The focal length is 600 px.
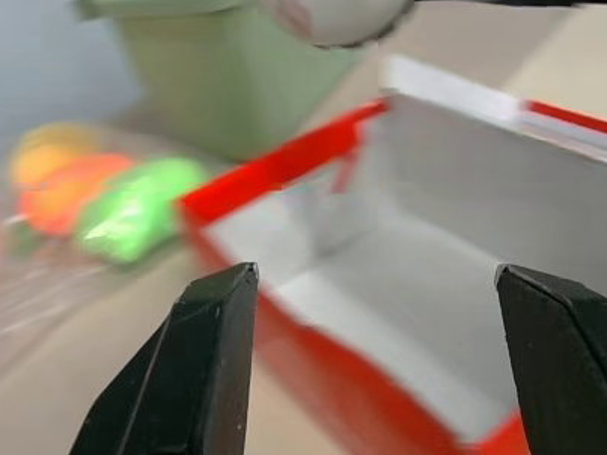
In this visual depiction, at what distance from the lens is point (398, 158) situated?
0.368 m

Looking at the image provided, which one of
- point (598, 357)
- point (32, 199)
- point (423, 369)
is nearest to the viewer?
point (598, 357)

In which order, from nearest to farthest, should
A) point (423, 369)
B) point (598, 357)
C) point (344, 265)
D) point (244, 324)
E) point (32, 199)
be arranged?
point (598, 357) < point (244, 324) < point (423, 369) < point (344, 265) < point (32, 199)

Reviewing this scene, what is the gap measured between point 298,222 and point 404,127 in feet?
0.277

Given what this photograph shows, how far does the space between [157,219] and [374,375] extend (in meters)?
0.255

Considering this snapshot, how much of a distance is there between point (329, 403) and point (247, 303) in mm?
158

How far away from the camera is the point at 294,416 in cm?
27.5

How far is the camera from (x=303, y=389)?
26.1cm

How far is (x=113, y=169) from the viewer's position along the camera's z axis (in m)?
0.464

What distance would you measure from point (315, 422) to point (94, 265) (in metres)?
0.209

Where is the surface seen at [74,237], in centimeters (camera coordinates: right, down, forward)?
(-16.4, 0.8, 43.0)

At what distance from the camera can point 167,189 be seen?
414 millimetres

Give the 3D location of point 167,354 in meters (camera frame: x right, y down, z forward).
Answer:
(-0.016, 0.015, 0.069)

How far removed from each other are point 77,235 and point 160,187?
7.0 cm

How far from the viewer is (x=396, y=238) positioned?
0.365 meters

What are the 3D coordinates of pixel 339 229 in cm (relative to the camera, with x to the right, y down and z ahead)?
(2.2, 0.2, 36.5)

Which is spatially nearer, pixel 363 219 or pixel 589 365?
pixel 589 365

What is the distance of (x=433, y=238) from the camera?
1.170 feet

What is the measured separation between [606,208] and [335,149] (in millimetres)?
153

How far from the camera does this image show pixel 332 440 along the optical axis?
259 millimetres

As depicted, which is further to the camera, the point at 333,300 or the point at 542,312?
the point at 333,300

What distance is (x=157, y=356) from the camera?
69mm
